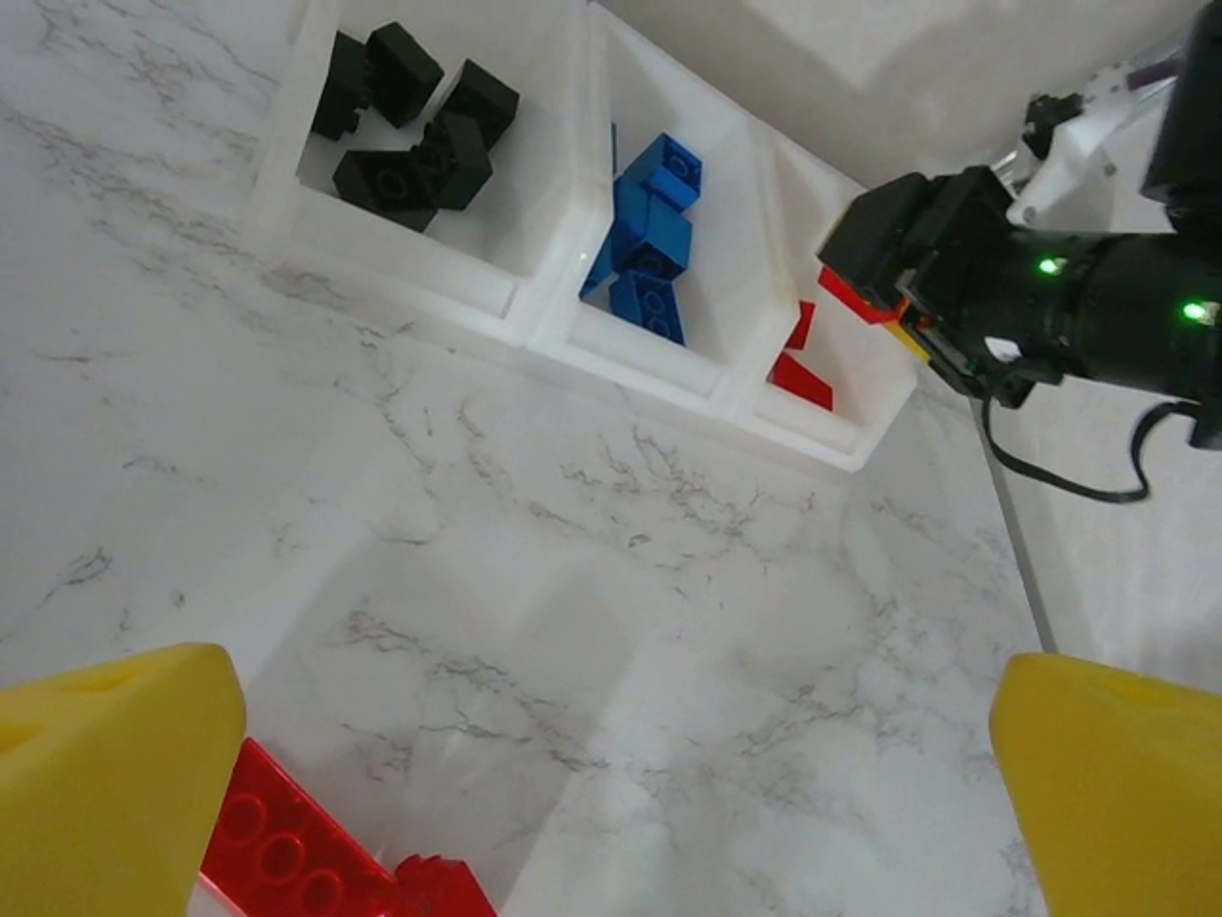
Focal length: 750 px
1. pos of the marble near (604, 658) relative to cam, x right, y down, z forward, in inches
-0.1, 3.5, 13.0
